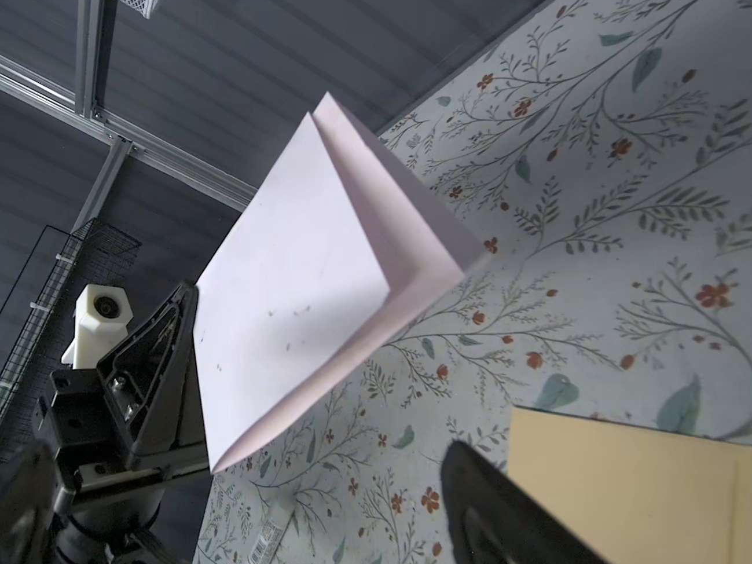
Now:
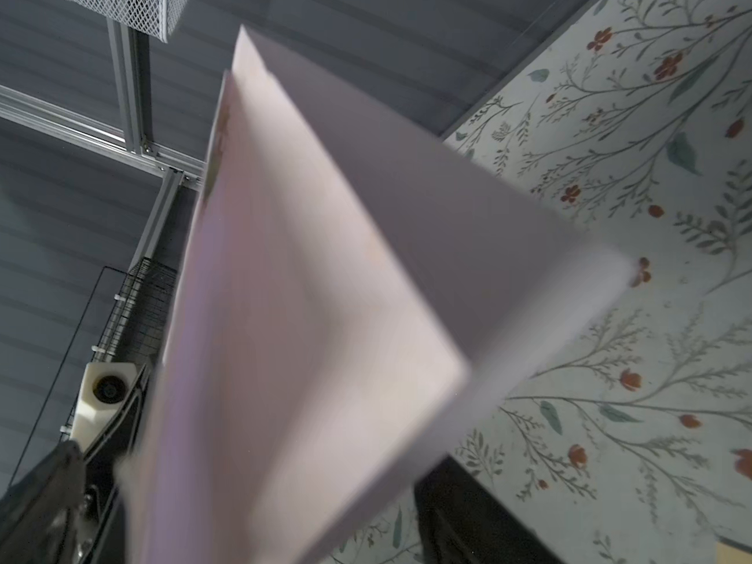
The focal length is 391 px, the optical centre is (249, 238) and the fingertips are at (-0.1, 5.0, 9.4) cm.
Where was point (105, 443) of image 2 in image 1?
[137, 341]
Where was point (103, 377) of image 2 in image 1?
[99, 297]
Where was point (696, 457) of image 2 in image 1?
[508, 360]
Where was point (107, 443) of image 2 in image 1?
[140, 340]
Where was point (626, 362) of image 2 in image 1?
[477, 306]
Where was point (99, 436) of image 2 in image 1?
[127, 337]
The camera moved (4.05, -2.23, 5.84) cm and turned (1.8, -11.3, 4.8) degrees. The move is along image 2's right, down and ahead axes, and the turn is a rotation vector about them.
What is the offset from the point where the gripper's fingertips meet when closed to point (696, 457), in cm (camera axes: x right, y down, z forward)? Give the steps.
Match in image 1: (508, 360)
Lens distortion: small
Without the rotation = (508, 360) rotated by (-1.8, 11.3, -4.8) degrees = (654, 367)
Parallax in y = 367 - 457 = -90 px
Pixels from centre = 367 - 238 = 129 px
Depth = (focal length * move down - pixels from centre * move ahead) / parallax = (391 * (-2.23) - 129 * 5.84) / (-90) = (-871.93 - 753.36) / (-90) = -1625.29 / (-90) = 18.1 cm
Right of the camera: about 20.8 cm
Down from the camera: about 9.6 cm
Offset = (right, down, depth) - fingertips = (20.8, 9.6, 18.1) - (-0.1, 5.0, 9.4) = (20.9, 4.6, 8.7) cm
Between the fingers? no
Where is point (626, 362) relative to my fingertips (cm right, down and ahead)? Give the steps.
Match in image 1: (477, 306)
Lens distortion: small
Without the rotation = (477, 306) rotated by (-1.8, 11.3, -4.8) degrees = (604, 304)
Parallax in y = 304 - 362 = -58 px
Pixels from centre = 304 - 238 = 66 px
Depth = (focal length * move down - pixels from centre * move ahead) / parallax = (391 * (-2.23) - 66 * 5.84) / (-58) = (-871.93 - 385.44) / (-58) = -1257.37 / (-58) = 21.7 cm
Right of the camera: about 21.1 cm
Down from the camera: about 6.5 cm
Offset = (right, down, depth) - fingertips = (21.1, 6.5, 21.7) - (-0.1, 5.0, 9.4) = (21.2, 1.5, 12.3) cm
Between the fingers? no
